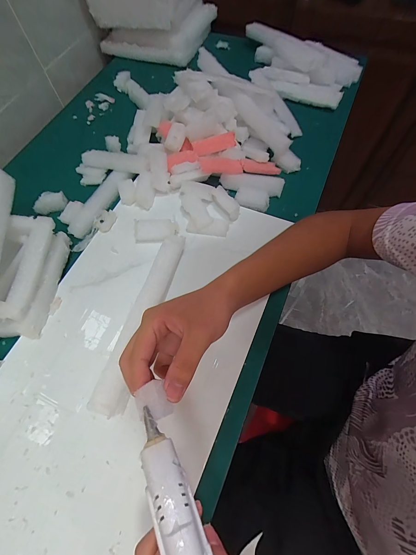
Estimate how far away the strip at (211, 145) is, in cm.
47.4
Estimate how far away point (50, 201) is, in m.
0.465
